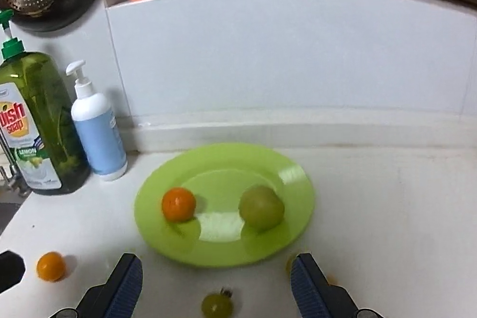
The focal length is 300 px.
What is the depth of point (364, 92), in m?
0.41
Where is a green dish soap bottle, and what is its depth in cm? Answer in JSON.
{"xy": [29, 96], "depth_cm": 32.8}
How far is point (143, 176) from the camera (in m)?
0.45
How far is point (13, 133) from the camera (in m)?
0.35
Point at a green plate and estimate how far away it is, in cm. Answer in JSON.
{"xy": [218, 172], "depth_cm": 42.2}
